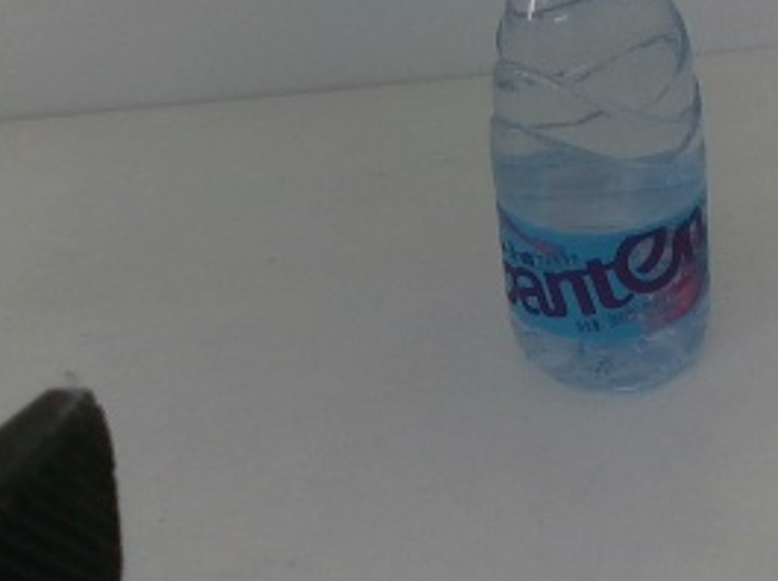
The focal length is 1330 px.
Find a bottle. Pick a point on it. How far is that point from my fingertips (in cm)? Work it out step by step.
Where the fingertips would meet: at (523, 486), depth ≈ 11.9 cm
Bottle: at (597, 130), depth ≈ 37.1 cm
Ahead = object depth - fingertip depth = 37.1 - 11.9 = 25.2 cm
Right of the fingertips ≈ 3.5 cm
Down from the fingertips ≈ -3.2 cm
Total distance = √(ahead² + right² + down²) = √(25.2² + 3.5² + (-3.2)²) = 25.6 cm
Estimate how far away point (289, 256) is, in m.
0.510
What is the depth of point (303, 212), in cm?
54.1
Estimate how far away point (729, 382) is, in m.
0.415
